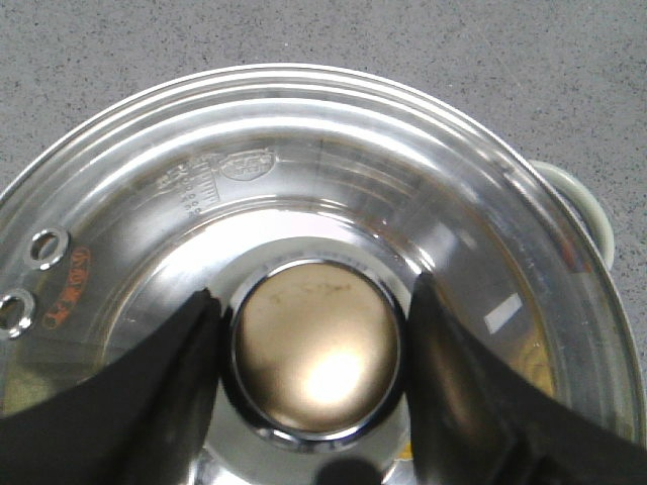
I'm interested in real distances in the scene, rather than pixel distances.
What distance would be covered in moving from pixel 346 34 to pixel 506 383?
38.3 cm

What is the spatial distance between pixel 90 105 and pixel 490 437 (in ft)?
1.228

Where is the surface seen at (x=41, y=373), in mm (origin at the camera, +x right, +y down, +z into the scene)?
(-96, 52, 170)

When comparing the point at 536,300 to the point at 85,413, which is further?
the point at 536,300

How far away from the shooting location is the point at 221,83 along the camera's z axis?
18.0cm

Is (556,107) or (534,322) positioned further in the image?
(556,107)

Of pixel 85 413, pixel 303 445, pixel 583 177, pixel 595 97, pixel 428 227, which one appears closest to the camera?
pixel 85 413

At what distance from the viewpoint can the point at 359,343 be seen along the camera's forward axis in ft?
0.367

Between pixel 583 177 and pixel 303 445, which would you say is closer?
pixel 303 445

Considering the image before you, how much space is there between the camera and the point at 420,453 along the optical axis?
10.6 centimetres

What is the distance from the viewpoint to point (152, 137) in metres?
0.177

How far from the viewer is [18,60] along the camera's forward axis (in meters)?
0.379

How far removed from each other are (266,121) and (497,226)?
93 millimetres

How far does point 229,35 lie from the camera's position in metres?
0.409

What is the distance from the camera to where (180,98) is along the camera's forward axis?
17.9cm

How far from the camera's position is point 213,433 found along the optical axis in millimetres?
118

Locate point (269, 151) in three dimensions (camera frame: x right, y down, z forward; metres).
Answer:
(-0.021, -0.026, 0.188)

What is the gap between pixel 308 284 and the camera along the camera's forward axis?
11.7cm

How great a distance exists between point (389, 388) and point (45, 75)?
14.86 inches

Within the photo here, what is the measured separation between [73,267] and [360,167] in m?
0.108

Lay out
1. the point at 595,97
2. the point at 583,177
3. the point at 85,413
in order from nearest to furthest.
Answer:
the point at 85,413 → the point at 583,177 → the point at 595,97

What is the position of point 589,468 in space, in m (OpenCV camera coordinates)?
(0.032, 0.030, 0.061)

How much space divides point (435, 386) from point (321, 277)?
0.114ft
